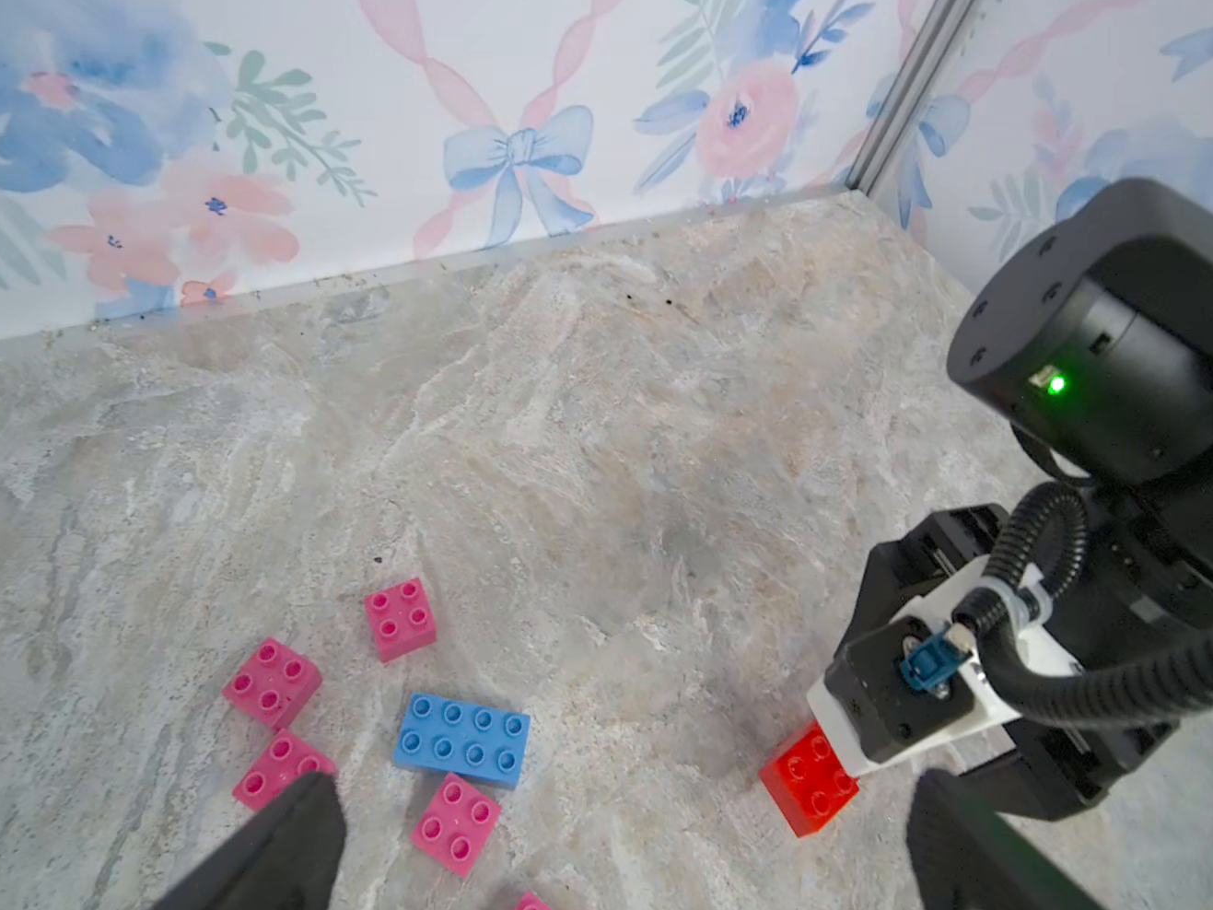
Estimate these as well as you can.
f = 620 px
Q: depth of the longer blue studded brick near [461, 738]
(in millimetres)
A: 317 mm.
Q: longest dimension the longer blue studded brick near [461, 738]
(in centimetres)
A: 6.4 cm.
